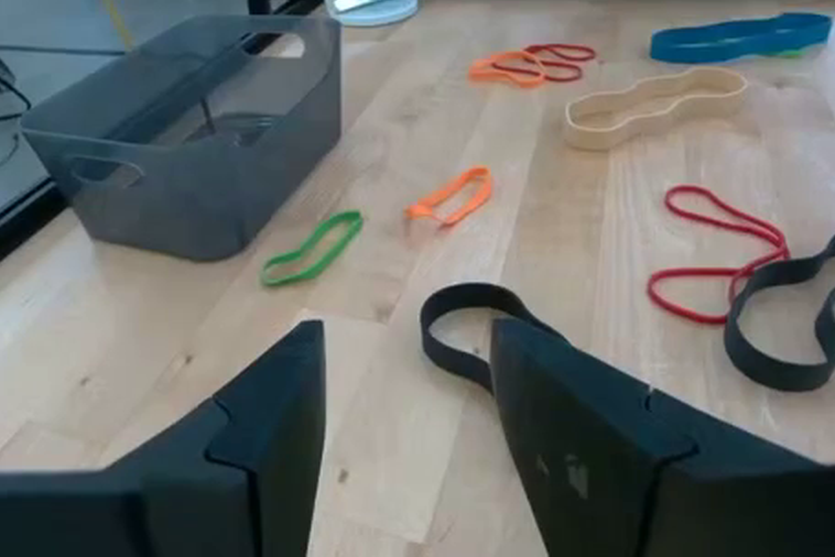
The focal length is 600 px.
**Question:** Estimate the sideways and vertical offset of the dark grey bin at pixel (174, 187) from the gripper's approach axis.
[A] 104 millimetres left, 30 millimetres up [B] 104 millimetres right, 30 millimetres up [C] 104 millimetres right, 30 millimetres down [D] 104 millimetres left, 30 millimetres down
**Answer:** D

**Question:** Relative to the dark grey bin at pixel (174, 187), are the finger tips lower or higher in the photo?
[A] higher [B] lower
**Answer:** B

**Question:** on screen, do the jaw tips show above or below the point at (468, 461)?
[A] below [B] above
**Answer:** B

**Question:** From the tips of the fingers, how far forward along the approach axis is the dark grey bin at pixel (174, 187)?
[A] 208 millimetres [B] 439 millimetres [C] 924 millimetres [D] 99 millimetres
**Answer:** A

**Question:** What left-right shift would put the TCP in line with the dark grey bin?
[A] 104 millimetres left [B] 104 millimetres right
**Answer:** A

